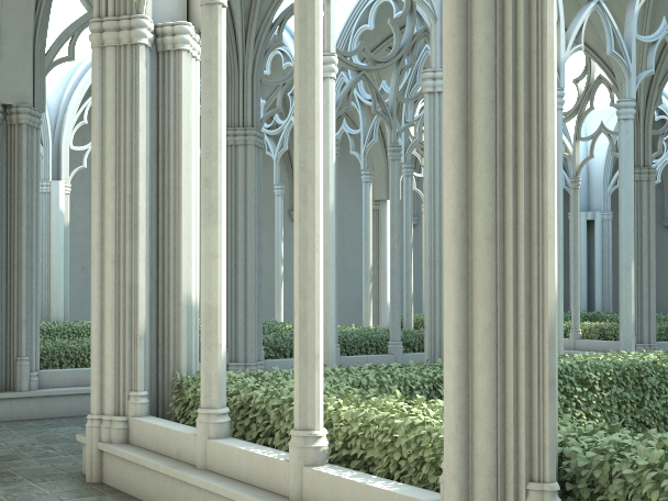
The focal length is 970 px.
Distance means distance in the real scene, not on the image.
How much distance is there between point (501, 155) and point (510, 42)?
530 mm

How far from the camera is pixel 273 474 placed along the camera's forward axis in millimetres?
6351

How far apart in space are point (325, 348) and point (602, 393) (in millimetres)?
3216

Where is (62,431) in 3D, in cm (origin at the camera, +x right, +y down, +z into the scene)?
(-321, 214, 1129)

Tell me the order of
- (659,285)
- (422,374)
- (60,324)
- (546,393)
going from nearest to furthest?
1. (546,393)
2. (422,374)
3. (60,324)
4. (659,285)

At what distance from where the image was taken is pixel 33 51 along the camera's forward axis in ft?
41.8

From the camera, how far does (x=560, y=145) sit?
11.8m

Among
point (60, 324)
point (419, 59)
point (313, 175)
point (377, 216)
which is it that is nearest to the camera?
point (313, 175)

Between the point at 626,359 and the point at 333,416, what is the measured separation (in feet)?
19.5

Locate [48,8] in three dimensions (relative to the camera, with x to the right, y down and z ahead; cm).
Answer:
(-385, -328, 1302)

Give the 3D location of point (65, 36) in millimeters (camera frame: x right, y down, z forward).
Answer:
(-3663, -2915, 13144)

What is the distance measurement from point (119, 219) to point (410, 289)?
35.1 feet

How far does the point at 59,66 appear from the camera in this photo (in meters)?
22.6

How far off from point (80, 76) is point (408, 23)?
29.1 ft

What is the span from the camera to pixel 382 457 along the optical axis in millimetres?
6091

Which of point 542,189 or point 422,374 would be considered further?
point 422,374

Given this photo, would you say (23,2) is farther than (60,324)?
No

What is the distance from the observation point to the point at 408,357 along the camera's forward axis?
53.5ft

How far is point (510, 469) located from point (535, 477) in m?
0.12

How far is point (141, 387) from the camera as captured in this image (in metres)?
8.31

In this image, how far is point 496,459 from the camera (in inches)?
181

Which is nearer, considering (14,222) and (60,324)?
(14,222)

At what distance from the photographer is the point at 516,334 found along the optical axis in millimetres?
4620
